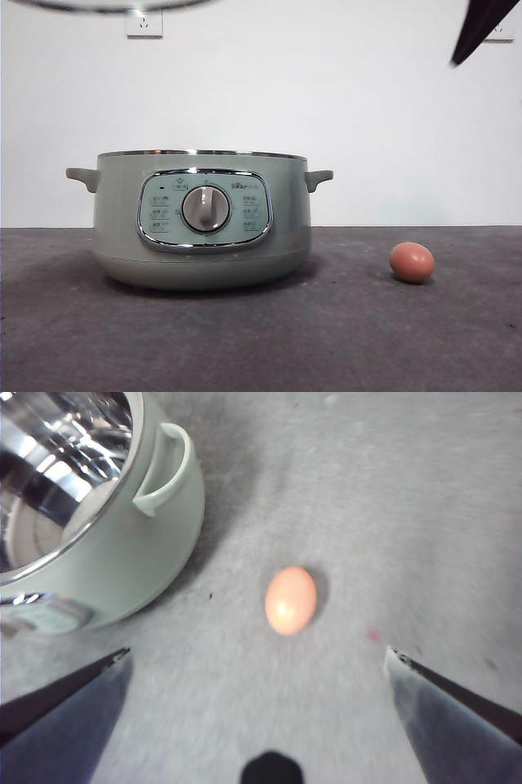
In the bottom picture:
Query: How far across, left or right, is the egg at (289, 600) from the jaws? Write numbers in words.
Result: Two centimetres to the right
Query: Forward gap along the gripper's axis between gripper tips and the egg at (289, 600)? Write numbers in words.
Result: Seventeen centimetres
